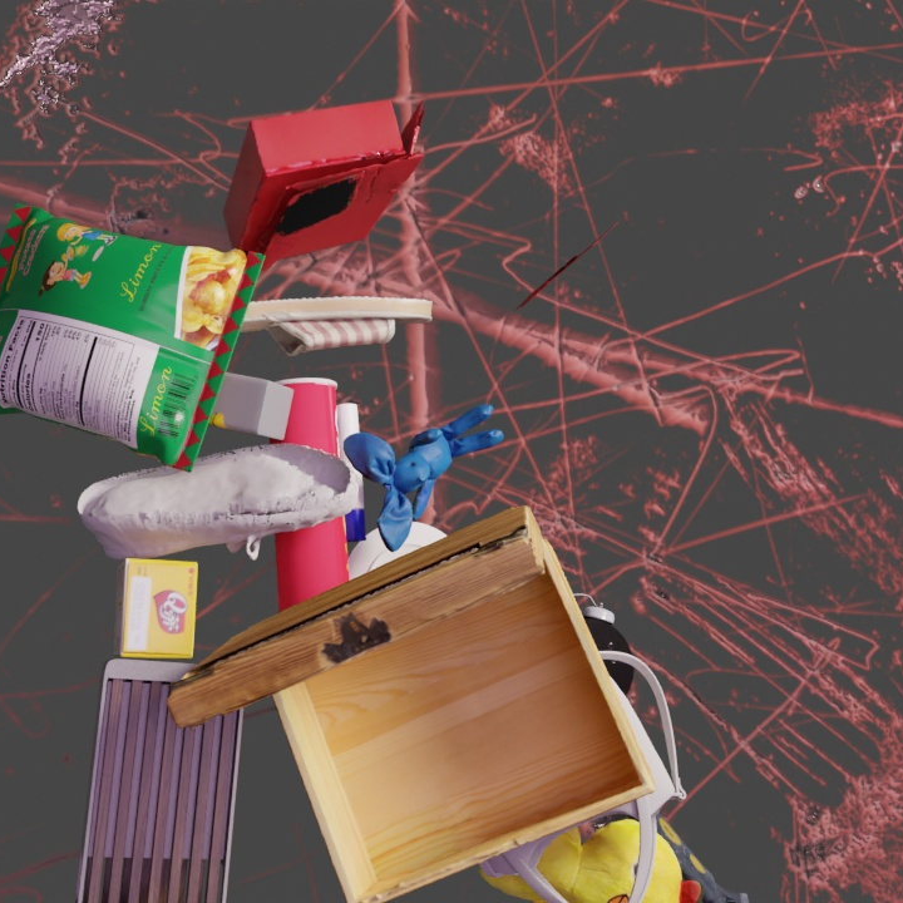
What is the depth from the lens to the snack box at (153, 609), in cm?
100.6
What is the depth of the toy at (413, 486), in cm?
111.4
